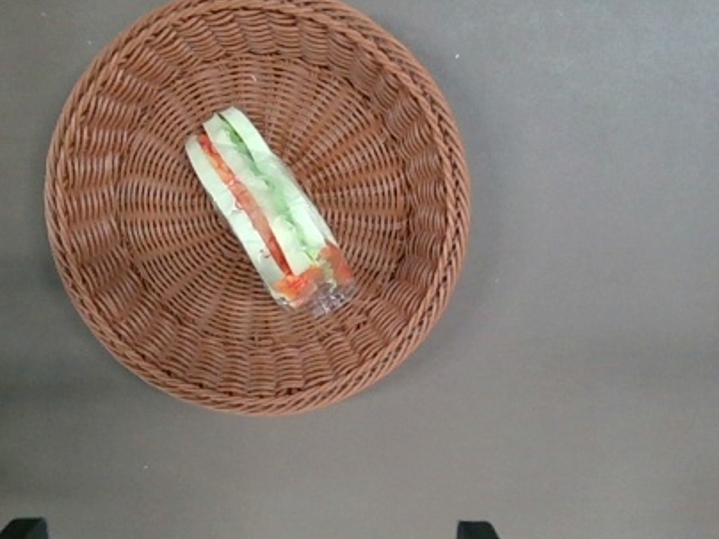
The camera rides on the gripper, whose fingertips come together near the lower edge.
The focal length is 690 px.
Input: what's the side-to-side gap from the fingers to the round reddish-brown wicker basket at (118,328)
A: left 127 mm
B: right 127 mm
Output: A: left 127 mm
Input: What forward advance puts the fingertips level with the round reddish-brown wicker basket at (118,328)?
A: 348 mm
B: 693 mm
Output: A: 348 mm
